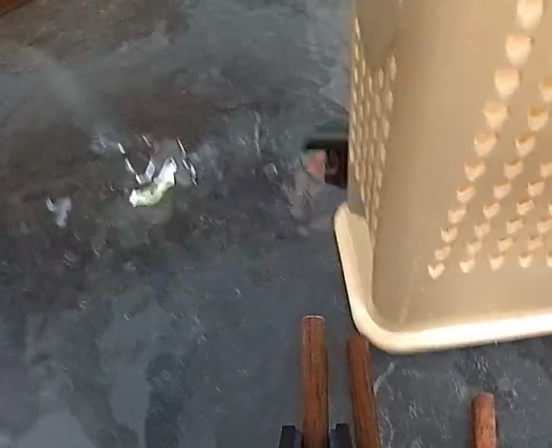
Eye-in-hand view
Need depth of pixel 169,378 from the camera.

14.7 centimetres.

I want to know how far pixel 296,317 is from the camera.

15.9 centimetres.

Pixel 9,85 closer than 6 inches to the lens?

No.

